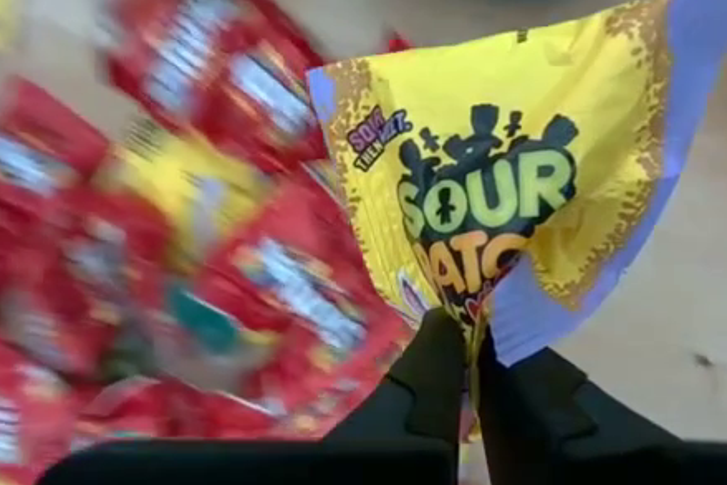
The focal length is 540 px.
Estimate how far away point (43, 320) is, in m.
0.24
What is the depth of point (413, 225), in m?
0.09
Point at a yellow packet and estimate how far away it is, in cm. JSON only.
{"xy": [509, 138], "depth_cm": 8.0}
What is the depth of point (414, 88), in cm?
8.7
